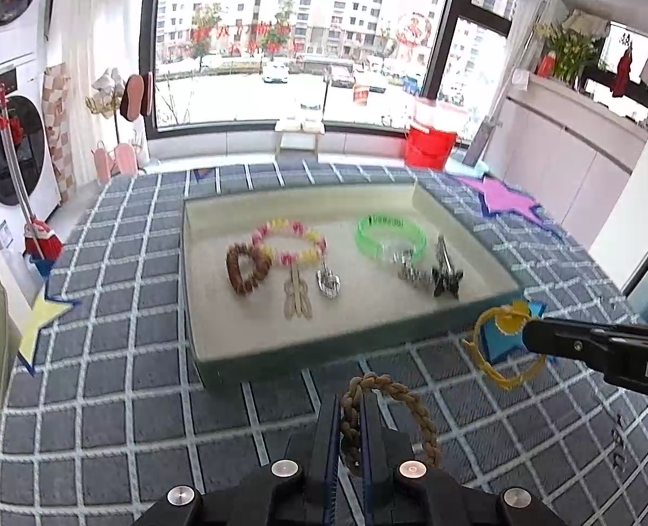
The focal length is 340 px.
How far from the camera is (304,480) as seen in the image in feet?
0.232

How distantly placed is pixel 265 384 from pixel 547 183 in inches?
78.81

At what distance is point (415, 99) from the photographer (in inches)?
74.35

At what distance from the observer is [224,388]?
0.209 meters

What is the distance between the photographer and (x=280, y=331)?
249 millimetres

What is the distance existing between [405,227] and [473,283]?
0.098m

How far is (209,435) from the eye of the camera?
7.14 inches

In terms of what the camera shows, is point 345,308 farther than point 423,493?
Yes

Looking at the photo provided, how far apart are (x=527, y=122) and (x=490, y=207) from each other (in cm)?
177.4

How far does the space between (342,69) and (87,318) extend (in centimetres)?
207.3

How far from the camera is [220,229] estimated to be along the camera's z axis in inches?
13.69

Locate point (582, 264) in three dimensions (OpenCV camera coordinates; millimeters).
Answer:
(399, -15, 411)

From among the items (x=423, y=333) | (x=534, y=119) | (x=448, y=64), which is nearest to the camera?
(x=423, y=333)

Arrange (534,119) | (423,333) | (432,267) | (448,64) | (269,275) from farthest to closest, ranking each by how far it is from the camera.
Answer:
(448,64) > (534,119) > (432,267) > (269,275) > (423,333)

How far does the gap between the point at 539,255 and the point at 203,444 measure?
454 millimetres

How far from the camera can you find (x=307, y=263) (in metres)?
0.313

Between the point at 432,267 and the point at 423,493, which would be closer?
the point at 423,493

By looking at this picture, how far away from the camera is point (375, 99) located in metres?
2.012

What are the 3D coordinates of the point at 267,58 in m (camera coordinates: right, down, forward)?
(-0.353, -1.242, 1.731)

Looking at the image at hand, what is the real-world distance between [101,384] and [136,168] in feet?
5.673

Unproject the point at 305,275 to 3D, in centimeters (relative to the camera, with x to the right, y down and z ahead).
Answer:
(-1.6, 1.1, 30.1)

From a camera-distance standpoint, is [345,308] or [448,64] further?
[448,64]

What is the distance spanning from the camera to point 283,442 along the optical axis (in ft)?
0.603
